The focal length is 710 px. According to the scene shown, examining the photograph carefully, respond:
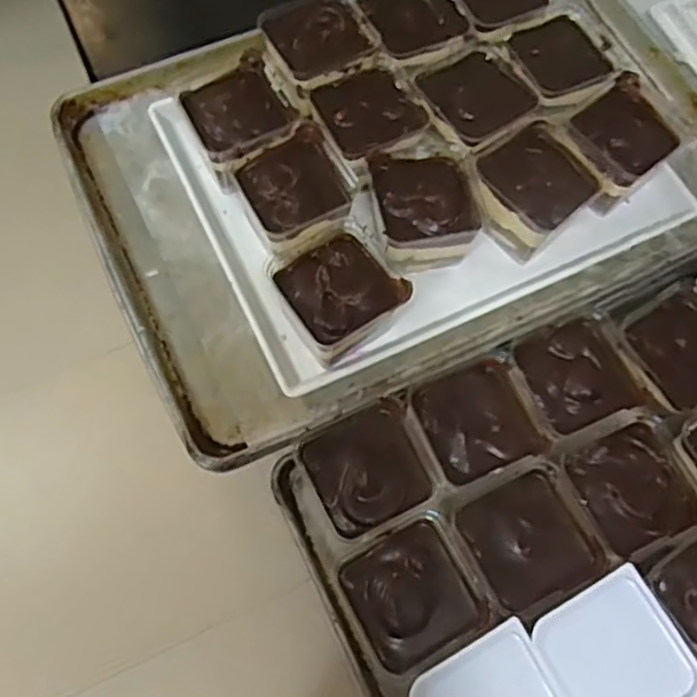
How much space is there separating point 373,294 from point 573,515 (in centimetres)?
22.7

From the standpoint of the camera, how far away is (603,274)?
65.1 cm

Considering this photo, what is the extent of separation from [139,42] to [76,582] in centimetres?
115.9

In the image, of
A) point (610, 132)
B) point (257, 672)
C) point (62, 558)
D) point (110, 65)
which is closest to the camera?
point (610, 132)

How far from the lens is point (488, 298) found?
643mm

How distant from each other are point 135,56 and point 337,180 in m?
0.320

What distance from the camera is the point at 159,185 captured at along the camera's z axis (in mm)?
676

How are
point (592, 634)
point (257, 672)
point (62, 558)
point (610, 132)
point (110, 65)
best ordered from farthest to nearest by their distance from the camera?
point (62, 558) > point (257, 672) > point (110, 65) > point (610, 132) > point (592, 634)

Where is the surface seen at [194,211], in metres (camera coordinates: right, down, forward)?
(-0.142, -0.126, 0.654)

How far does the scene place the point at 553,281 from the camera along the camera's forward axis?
2.130ft

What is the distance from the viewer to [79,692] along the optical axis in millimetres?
1415

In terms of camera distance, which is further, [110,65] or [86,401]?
[86,401]

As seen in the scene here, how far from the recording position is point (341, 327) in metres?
0.557

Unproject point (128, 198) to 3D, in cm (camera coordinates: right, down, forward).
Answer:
(-21.0, -14.3, 67.7)

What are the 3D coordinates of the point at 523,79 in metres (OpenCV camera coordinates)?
(0.159, -0.244, 0.642)

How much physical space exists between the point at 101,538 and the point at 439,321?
1187 millimetres

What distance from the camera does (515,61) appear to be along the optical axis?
2.142 feet

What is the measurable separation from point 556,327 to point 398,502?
0.648 ft

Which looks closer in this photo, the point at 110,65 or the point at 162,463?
the point at 110,65

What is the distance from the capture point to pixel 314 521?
58.7cm

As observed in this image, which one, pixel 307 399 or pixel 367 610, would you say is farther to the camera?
pixel 307 399

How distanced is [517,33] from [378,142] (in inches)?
7.24

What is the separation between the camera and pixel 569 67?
0.657 metres
